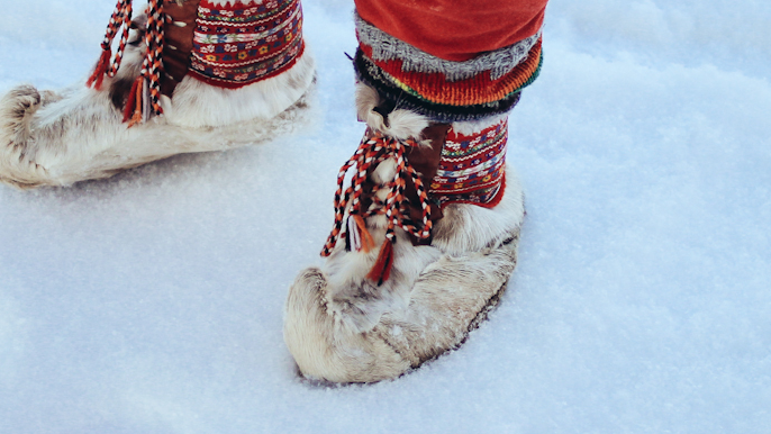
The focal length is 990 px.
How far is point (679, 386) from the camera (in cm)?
73.9
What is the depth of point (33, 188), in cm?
84.4
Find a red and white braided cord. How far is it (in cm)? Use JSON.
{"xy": [151, 52], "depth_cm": 78.6}
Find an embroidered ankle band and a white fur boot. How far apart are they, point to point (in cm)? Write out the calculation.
Embroidered ankle band: at (196, 43), depth ≈ 78.6 cm
White fur boot: at (161, 88), depth ≈ 80.5 cm
Offset across the image ≈ 4.7 cm
Depth offset = 80.5 − 78.6 = 1.9 cm
Straight-line distance = √(offset across the image² + depth offset²) = √(4.7² + 1.9²) = 5.1 cm
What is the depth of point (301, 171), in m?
0.88
